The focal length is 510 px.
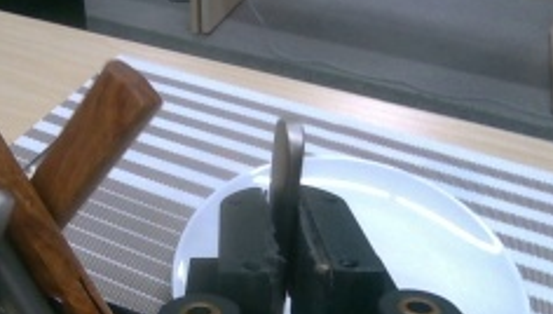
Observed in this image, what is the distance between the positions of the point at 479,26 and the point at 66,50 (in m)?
1.891

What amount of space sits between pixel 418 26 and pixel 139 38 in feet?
3.448

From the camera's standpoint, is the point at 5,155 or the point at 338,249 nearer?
the point at 338,249

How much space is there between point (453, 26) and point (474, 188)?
1.822 meters

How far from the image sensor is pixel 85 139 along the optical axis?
123 millimetres

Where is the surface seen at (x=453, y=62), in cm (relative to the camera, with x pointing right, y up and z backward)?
(60.7, 32.5, -185.0)

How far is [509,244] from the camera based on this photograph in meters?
0.346

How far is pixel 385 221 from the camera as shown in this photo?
34.3 centimetres

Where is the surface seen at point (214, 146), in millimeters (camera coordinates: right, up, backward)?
(-50, 8, -400)

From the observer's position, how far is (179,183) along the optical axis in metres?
0.367

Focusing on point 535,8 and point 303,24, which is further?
point 535,8

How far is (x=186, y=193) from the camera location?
0.359m

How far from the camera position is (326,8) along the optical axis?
209.0 centimetres

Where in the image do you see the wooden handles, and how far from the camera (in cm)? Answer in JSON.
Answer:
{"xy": [87, 141], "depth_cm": 12.3}

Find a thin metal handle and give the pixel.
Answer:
[284, 162]

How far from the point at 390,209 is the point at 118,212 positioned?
0.608 feet

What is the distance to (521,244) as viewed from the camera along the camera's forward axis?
0.347m

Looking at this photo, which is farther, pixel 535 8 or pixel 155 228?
pixel 535 8

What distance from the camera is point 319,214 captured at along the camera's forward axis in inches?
3.76
